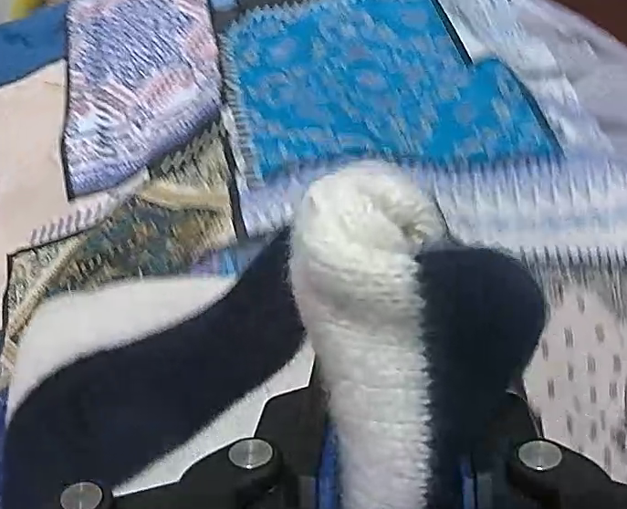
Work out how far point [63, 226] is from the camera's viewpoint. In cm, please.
47.1cm

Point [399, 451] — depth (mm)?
85mm

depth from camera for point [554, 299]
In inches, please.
12.1in

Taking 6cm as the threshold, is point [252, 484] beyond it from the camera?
Yes

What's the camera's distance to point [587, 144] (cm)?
42.7cm

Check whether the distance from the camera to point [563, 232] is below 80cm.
Yes

